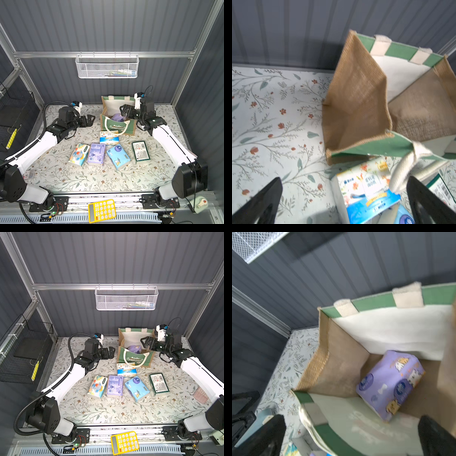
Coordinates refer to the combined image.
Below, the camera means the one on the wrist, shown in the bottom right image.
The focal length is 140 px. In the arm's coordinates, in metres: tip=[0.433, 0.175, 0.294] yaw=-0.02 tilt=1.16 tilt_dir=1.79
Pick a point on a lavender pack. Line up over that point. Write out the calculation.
Lavender pack: pixel (391, 385)
Spot straight below the gripper: (416, 444)
Gap right in the picture ~ -0.012 m
Gap up in the picture ~ 0.089 m
Picture right, in the arm's axes = (cos(yaw), sin(yaw)) = (cos(-0.02), sin(-0.02)) = (1.000, -0.020)
Picture up, in the arm's axes = (-sin(yaw), cos(yaw)) = (0.020, 1.000)
Move = gap right * picture right + gap up * picture up = -0.012 * (1.000, -0.020) + 0.089 * (0.020, 1.000) = (-0.010, 0.089) m
Goal = tip + move = (0.433, 0.175) + (-0.010, 0.089) = (0.423, 0.264) m
Length of the move = sqrt((-0.010)**2 + 0.089**2) = 0.090 m
Lined up before the move (within 0.02 m)? 0.090 >= 0.02, so no
